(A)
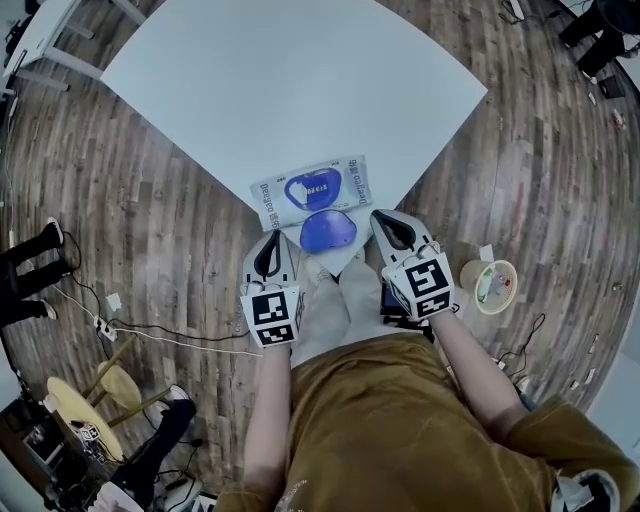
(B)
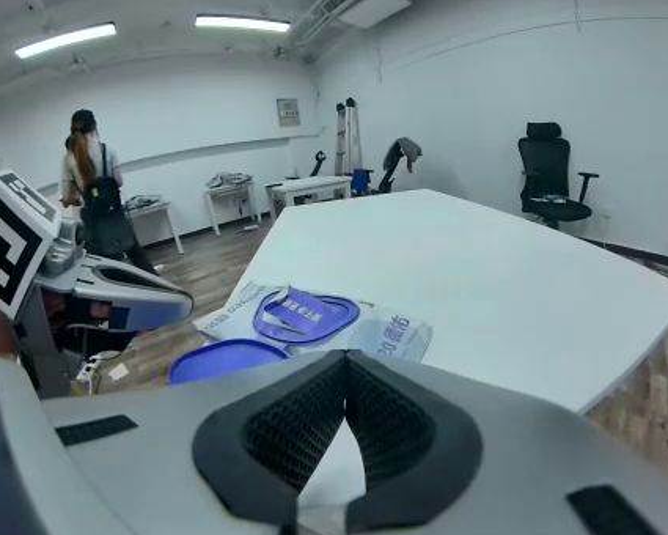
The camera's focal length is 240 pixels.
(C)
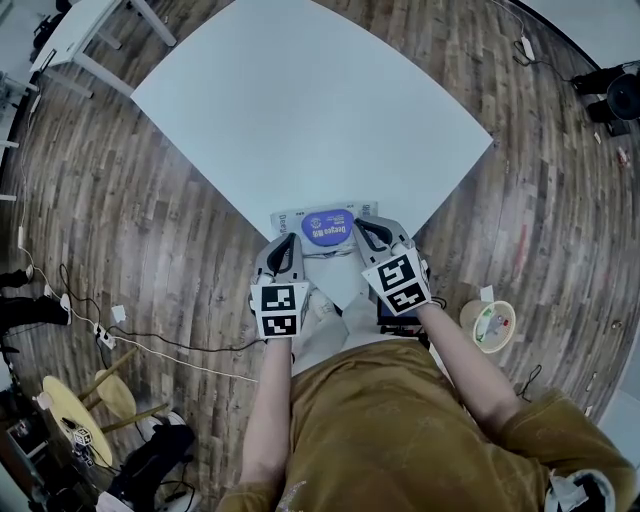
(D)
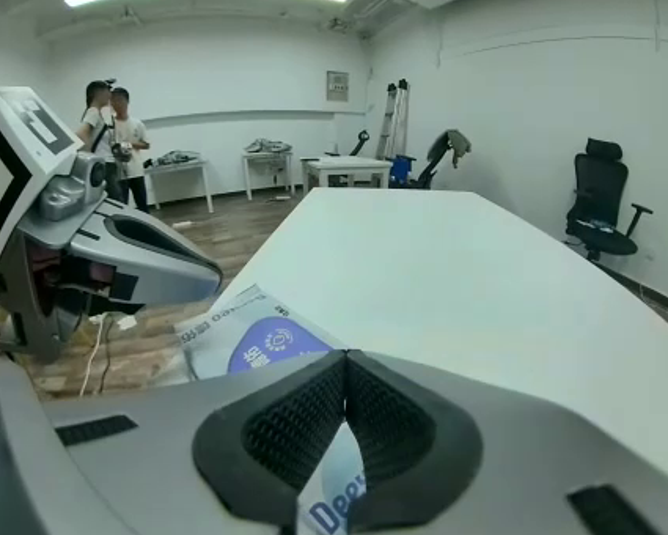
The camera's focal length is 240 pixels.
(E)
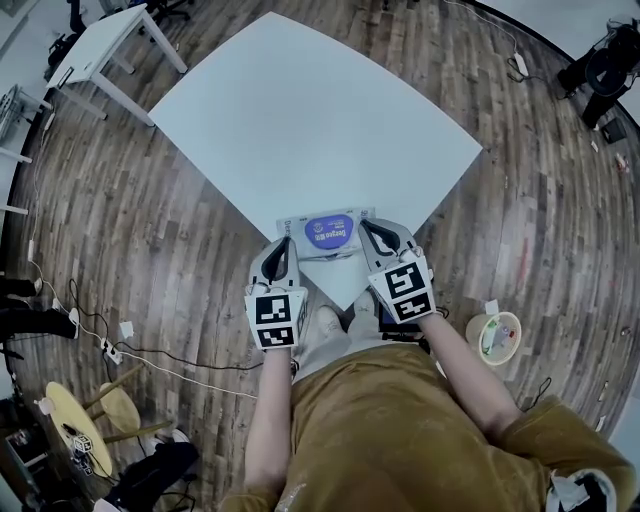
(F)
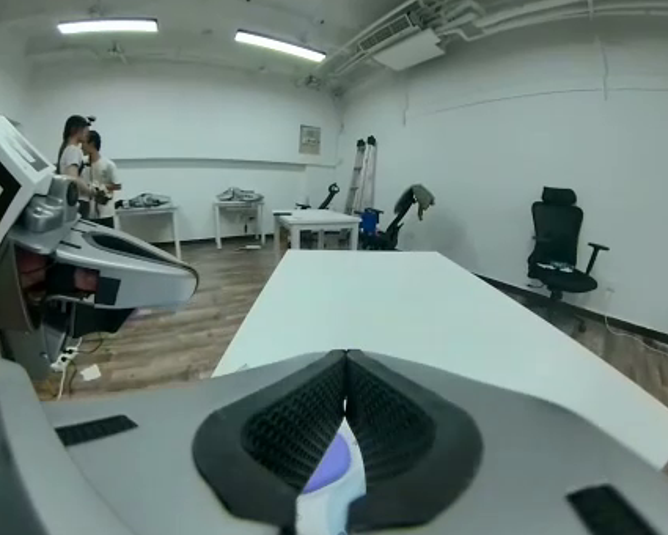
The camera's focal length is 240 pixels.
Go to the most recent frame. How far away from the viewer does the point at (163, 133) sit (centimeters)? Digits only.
291

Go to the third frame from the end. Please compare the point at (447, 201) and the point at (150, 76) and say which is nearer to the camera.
point at (447, 201)

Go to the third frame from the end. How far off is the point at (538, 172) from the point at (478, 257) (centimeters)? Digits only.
254

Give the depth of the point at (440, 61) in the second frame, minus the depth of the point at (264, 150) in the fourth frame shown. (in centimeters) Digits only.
-143

